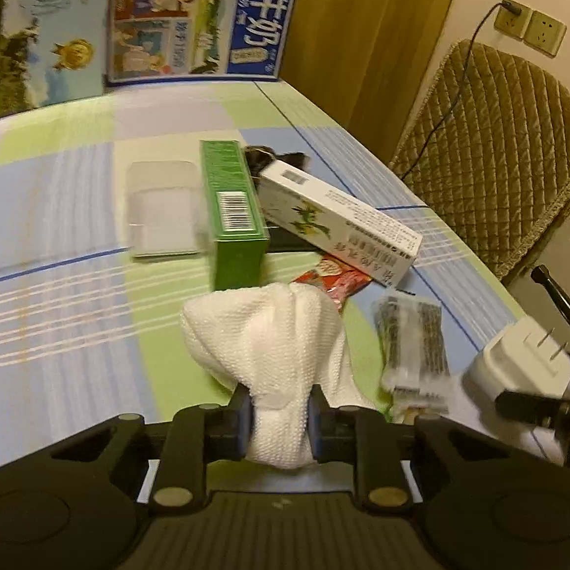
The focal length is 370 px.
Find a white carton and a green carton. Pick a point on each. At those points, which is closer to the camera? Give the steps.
White carton: at (335, 221), depth: about 25.7 cm
Green carton: at (240, 237), depth: about 20.2 cm
Compare the depths: 20.2 < 25.7
Answer: green carton
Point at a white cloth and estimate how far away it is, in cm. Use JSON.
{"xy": [278, 337], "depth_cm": 13.5}
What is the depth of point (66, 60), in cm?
35.1
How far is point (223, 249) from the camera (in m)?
0.204
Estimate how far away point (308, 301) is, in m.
0.143
